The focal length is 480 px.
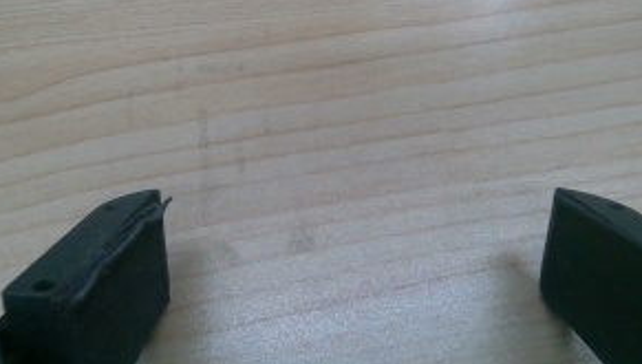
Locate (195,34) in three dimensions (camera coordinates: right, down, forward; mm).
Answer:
(-38, -45, 145)

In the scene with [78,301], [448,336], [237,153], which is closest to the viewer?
[78,301]

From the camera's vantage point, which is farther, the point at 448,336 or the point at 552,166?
the point at 552,166

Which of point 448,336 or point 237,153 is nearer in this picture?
point 448,336

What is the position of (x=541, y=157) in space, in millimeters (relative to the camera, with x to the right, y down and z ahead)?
(58, -6, 128)

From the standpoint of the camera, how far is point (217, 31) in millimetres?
145

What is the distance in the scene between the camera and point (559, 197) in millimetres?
89

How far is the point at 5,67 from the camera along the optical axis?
0.451 ft

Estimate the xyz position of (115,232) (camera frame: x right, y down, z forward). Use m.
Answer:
(-0.032, 0.008, 0.074)

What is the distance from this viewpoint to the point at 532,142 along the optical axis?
13.0 centimetres

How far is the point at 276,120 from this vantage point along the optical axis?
0.13 meters

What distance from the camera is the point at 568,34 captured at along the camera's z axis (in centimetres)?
14.8

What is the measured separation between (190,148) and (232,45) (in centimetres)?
3.7

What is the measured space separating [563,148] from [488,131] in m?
0.02

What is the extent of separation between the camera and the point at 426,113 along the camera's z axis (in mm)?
133

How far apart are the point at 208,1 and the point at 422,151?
83 mm

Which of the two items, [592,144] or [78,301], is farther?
[592,144]

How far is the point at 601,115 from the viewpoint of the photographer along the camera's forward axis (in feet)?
0.44

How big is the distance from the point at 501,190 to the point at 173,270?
0.08 metres

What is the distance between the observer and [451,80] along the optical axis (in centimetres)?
13.9

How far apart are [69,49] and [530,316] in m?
0.14

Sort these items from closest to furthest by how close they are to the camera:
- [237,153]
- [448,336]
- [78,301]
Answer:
[78,301], [448,336], [237,153]

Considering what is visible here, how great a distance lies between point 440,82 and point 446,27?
0.071 feet
